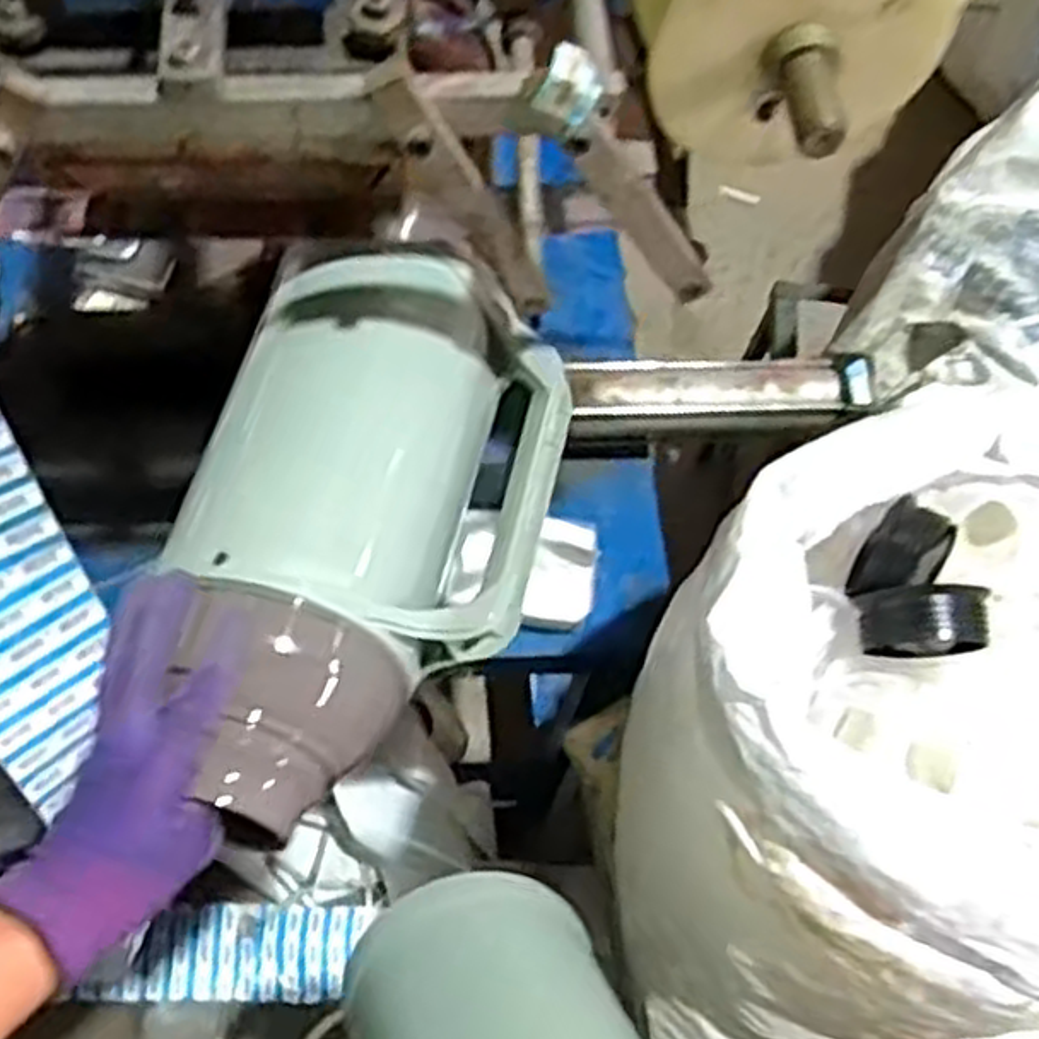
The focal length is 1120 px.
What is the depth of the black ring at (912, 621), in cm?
65.3
